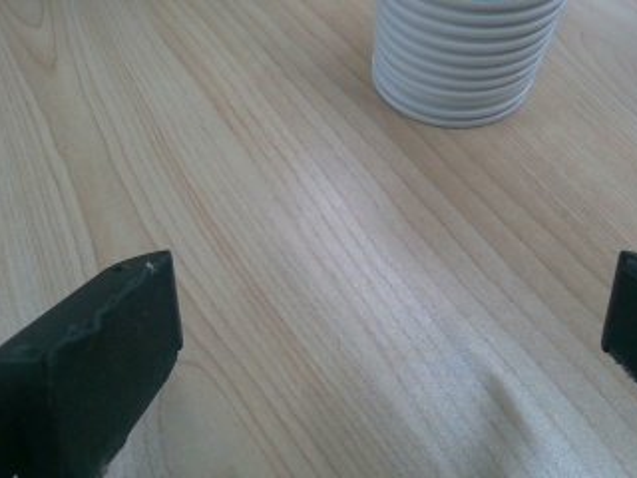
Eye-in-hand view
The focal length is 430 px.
depth of pixel (428, 54) 156 millimetres.
Now find how far pixel (385, 275) is from pixel (247, 441). 66 millimetres.
So which is further, pixel (506, 44) or pixel (52, 92)? Pixel (52, 92).
Please report the distance between the lens and pixel (540, 118). 180 millimetres.
In this photo, does pixel (385, 275) lie less than 400 millimetres from the point the shot was taken from? Return a boolean. True
Say how far pixel (540, 118) is from pixel (594, 383). 112 millimetres.
From this vantage point, how far off is pixel (247, 441)? 124 millimetres.
How far back from the lens is pixel (594, 383)? 123 millimetres.
